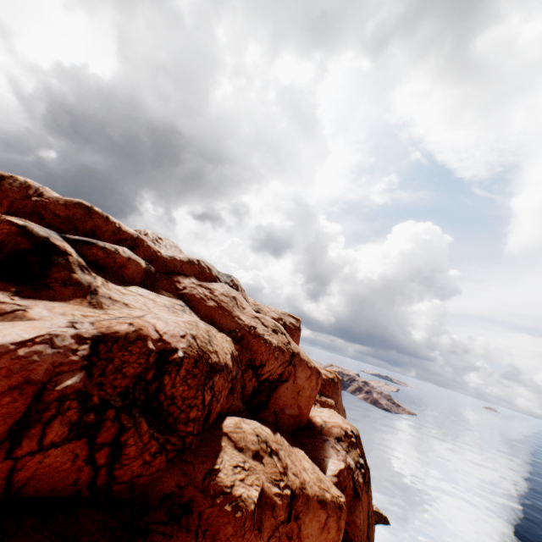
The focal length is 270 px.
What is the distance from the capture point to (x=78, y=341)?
14922 mm

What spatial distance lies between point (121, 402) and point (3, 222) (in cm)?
1616

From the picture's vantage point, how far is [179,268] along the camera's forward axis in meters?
32.1

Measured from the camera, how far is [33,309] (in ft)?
53.6

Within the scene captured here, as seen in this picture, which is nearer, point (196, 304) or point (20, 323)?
point (20, 323)

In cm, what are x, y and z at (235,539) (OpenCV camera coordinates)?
(-196, 1501, 1513)

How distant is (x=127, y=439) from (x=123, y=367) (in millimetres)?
3624

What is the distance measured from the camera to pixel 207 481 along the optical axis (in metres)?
16.5

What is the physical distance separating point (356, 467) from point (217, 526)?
876 inches

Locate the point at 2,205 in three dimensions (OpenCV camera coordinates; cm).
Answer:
(-2383, -584, 2409)

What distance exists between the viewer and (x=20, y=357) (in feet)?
40.9

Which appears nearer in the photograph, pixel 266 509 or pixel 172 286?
pixel 266 509

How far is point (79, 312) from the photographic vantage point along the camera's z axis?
18.0 meters

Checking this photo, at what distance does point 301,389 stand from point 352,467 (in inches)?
382

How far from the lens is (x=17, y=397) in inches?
479

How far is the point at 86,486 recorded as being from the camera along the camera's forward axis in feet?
44.0

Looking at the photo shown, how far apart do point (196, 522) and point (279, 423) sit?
1858cm

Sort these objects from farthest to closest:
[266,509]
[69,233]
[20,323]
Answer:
[69,233]
[266,509]
[20,323]

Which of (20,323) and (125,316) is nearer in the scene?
(20,323)

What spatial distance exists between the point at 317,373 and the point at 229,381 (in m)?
18.4

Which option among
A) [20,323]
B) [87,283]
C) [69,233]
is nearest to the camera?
[20,323]

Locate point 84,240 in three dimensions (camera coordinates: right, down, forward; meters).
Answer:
(-16.27, -2.69, 23.61)

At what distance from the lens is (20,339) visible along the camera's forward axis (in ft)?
43.3
